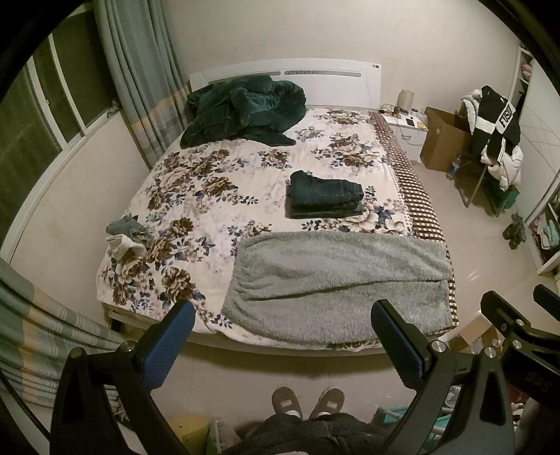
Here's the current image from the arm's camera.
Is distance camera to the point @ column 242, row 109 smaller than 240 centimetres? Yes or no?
Yes
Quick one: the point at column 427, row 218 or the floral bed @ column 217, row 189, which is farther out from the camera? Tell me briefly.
The floral bed @ column 217, row 189 lies farther out.
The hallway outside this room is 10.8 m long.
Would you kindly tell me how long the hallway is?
10.8 m
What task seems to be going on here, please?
Folding clothes
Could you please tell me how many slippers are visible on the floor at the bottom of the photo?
Two
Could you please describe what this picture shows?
It shows a bedroom seen from above, with clothes laid out on a bed with a floral cover, curtains at the left and black robotic arms or grippers in the foreground.
